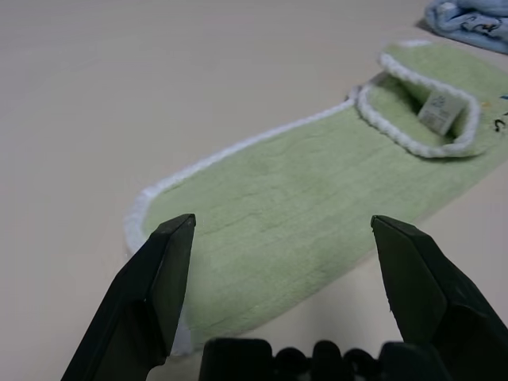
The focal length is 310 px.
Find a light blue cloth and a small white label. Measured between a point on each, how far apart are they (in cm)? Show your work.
Light blue cloth: at (477, 23), depth ≈ 40.3 cm
Small white label: at (441, 107), depth ≈ 24.0 cm
Offset across the image ≈ 21.2 cm
Depth offset = 40.3 - 24.0 = 16.3 cm
Distance = √(offset across the image² + depth offset²) = √(21.2² + 16.3²) = 26.7 cm
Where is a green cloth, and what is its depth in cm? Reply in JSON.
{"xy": [284, 208], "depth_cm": 20.3}
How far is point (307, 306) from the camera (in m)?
0.163
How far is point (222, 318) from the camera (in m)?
0.156
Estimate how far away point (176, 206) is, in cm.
19.8
